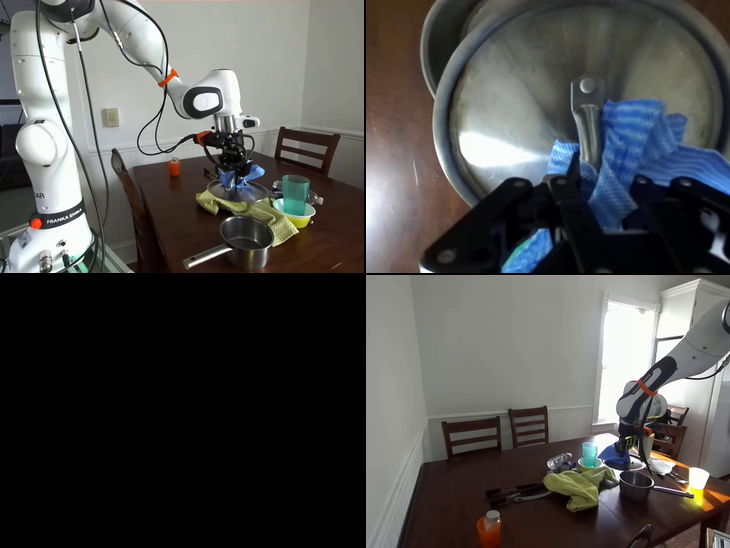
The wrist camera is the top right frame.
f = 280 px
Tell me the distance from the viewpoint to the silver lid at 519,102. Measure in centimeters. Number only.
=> 17.3
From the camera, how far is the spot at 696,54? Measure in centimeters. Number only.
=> 15.9
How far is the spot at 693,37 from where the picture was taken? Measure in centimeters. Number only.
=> 15.5
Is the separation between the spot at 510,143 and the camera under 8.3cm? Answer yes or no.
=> No.
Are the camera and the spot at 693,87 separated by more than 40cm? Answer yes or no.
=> No.
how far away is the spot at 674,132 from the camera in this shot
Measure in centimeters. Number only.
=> 15.5
